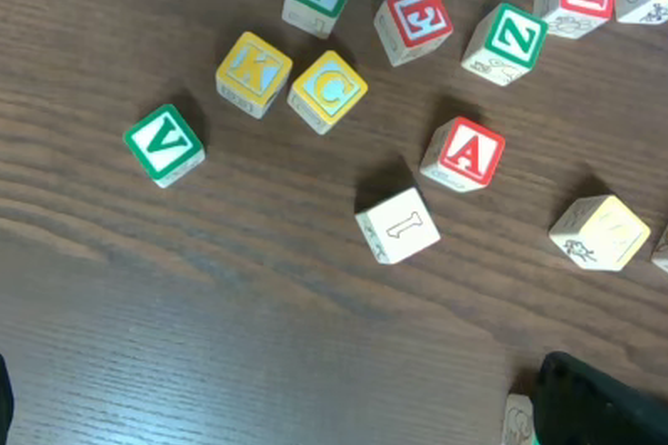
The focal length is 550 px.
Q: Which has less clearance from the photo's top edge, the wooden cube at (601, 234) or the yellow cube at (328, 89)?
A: the yellow cube
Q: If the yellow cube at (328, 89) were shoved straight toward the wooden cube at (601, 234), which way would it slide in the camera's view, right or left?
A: right
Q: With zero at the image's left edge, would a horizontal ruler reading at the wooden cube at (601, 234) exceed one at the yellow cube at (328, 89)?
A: yes
